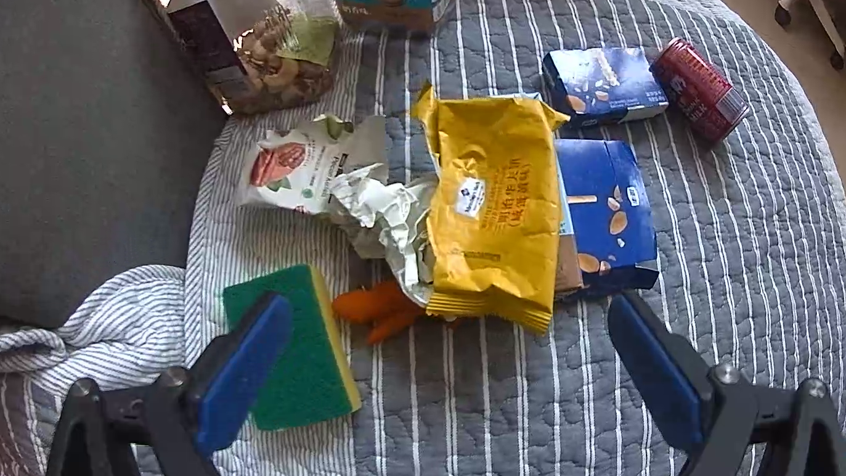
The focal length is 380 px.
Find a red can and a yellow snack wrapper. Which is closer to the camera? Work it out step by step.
Red can: at (695, 86), depth ≈ 24.5 cm
Yellow snack wrapper: at (493, 222), depth ≈ 17.9 cm
Compare the depths: 17.9 < 24.5
Closer: yellow snack wrapper
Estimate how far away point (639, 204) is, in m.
0.229
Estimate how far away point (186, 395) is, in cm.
5.8
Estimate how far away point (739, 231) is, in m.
0.239
